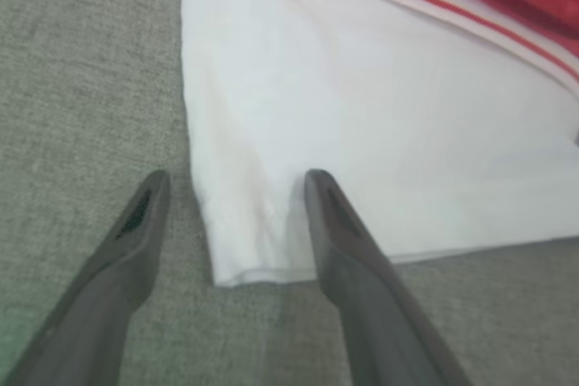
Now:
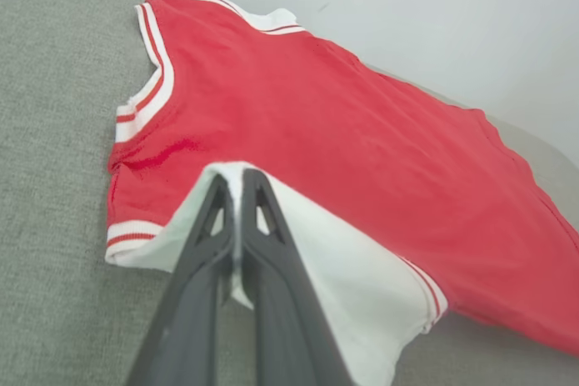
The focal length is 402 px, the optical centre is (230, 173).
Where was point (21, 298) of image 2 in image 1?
[36, 133]
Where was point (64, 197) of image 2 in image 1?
out of view
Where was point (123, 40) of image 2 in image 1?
out of view
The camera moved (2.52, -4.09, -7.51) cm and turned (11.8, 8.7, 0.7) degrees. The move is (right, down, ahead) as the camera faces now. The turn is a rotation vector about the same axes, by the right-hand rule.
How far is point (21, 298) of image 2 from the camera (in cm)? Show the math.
In image 1: (36, 133)
Lens distortion: small
Corrected for the turn = (36, 133) rotated by (-11.8, -8.7, -0.7) degrees = (-46, 219)
Parallax in y = 219 - 298 = -79 px
Pixels from centre = 219 - 173 = 46 px
Depth = (focal length * move down - pixels from centre * move ahead) / parallax = (402 * (-4.09) - 46 * (-7.51)) / (-79) = (-1644.18 - (-345.46)) / (-79) = -1298.72 / (-79) = 16.4 cm
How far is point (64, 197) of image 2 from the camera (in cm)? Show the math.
In image 1: out of view, so can't triangulate
Depth by eye: about 19.3 cm
